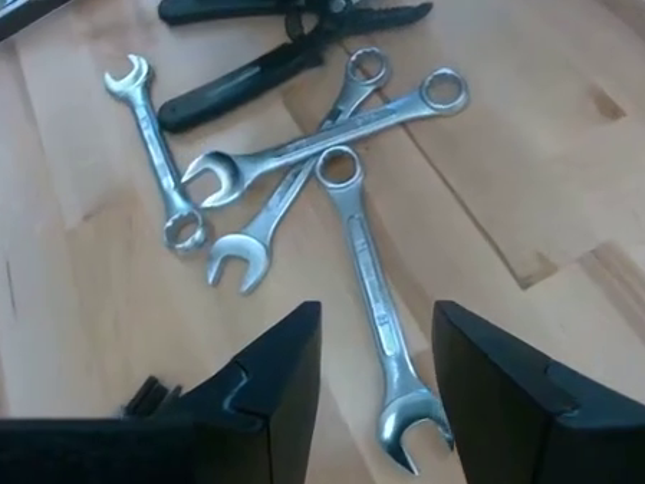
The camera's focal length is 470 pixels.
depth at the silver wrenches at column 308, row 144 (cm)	23
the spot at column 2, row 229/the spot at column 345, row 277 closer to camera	spot at column 345, row 277
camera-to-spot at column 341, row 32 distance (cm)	25
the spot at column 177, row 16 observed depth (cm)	28
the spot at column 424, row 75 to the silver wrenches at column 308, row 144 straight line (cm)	7
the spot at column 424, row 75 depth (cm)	24
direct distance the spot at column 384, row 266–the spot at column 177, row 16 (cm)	20
